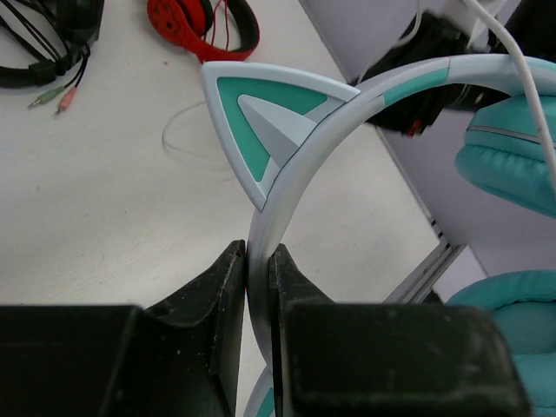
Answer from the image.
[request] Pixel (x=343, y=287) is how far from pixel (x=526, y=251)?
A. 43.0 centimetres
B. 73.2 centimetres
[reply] A.
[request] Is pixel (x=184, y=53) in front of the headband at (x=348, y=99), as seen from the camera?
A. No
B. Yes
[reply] A.
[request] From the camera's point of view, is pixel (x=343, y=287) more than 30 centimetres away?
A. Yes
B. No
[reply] A.
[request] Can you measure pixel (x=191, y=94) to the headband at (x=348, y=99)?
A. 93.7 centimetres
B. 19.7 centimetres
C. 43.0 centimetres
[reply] C.
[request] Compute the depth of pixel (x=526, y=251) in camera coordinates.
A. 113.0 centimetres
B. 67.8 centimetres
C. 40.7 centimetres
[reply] B.
